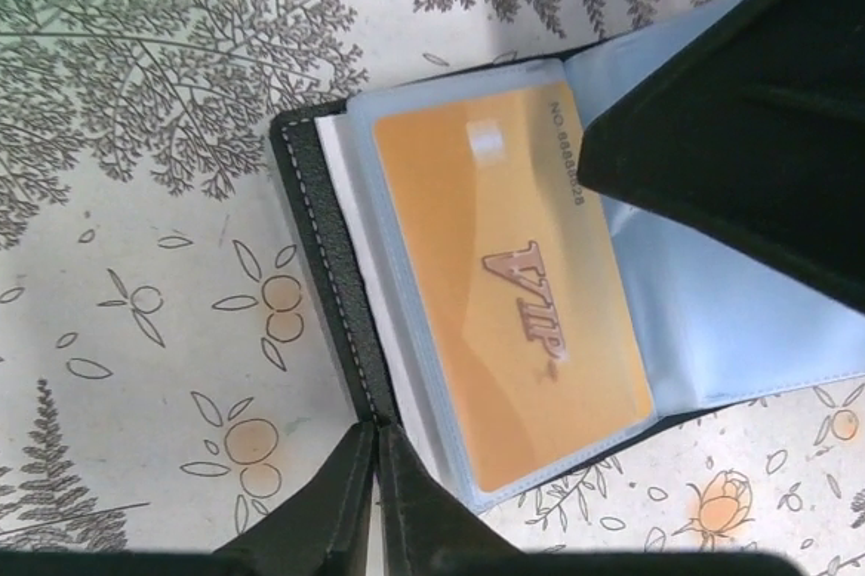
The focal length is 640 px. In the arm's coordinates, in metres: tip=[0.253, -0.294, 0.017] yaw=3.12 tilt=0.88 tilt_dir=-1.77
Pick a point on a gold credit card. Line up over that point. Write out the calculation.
Gold credit card: at (511, 277)
Spot straight below the gripper: (368, 431)
Gap right in the picture ≈ 0.029 m
Gap up in the picture ≈ 0.038 m
Picture right, in the arm's axes = (cos(yaw), sin(yaw)) = (cos(3.12), sin(3.12)) = (-1.000, 0.022)
Picture up, in the arm's axes = (-sin(yaw), cos(yaw)) = (-0.022, -1.000)
Move = gap right · picture right + gap up · picture up = 0.029 · (-1.000, 0.022) + 0.038 · (-0.022, -1.000) = (-0.030, -0.037) m
New position = tip + move = (0.253, -0.294) + (-0.030, -0.037) = (0.223, -0.331) m
Length of the move = √((-0.030)² + (-0.037)²) = 0.048 m
Lined up before moving (within 0.02 m)? 0.048 ≥ 0.02, so no
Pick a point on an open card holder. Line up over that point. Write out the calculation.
Open card holder: at (331, 277)
Spot straight below the gripper: (368, 431)
Gap right in the picture ≈ -0.012 m
Gap up in the picture ≈ 0.037 m
Picture right, in the arm's axes = (cos(yaw), sin(yaw)) = (cos(3.12), sin(3.12)) = (-1.000, 0.022)
Picture up, in the arm's axes = (-sin(yaw), cos(yaw)) = (-0.022, -1.000)
Move = gap right · picture right + gap up · picture up = -0.012 · (-1.000, 0.022) + 0.037 · (-0.022, -1.000) = (0.011, -0.037) m
New position = tip + move = (0.253, -0.294) + (0.011, -0.037) = (0.264, -0.331) m
Length of the move = √(0.011² + (-0.037)²) = 0.039 m
Lined up before moving (within 0.02 m)? 0.039 ≥ 0.02, so no
